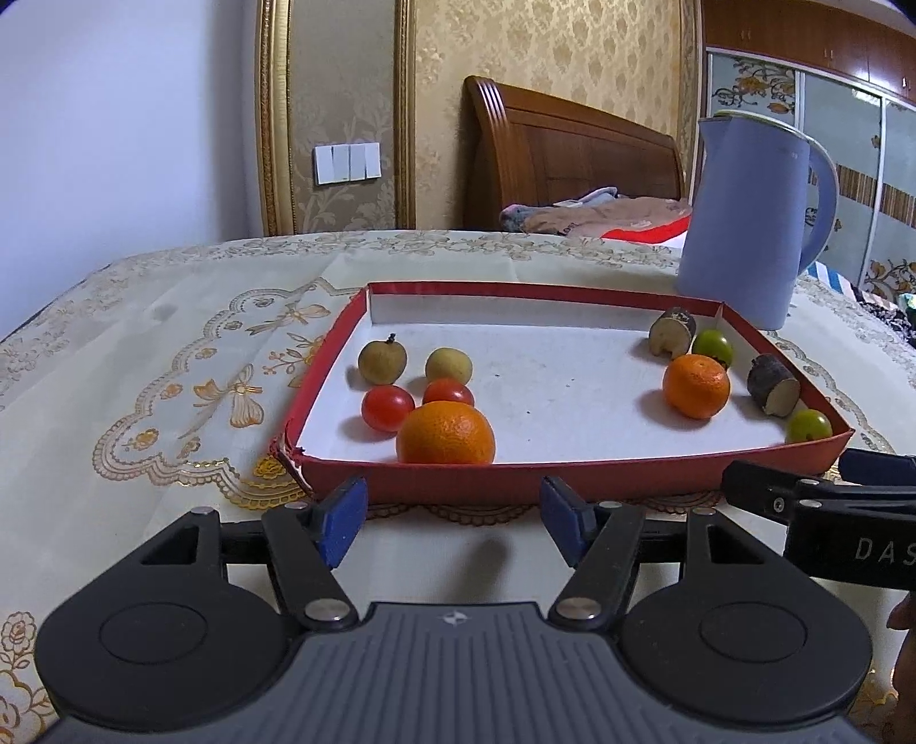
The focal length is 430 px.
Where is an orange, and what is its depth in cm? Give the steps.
Pixel: (443, 432)
Edges: (398, 432), (492, 432)
Size in pixels = 492 - 398 = 94 px
True size ≈ 4.0 cm
Depth = focal length · true size / size in pixels = 430 · 4.0 / 94 = 18.3 cm
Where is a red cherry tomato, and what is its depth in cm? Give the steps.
Pixel: (386, 406)
Edges: (370, 427), (400, 387)
Size in pixels = √((400 - 370)² + (427 - 387)²) = 50 px
True size ≈ 2.6 cm
Depth = focal length · true size / size in pixels = 430 · 2.6 / 50 = 22.4 cm
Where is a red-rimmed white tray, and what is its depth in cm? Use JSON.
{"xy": [564, 383], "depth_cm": 27.2}
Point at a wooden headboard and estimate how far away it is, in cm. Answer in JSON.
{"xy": [542, 151], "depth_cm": 124.5}
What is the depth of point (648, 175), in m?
1.825
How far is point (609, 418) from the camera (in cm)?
24.2
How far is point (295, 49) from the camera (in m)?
0.659
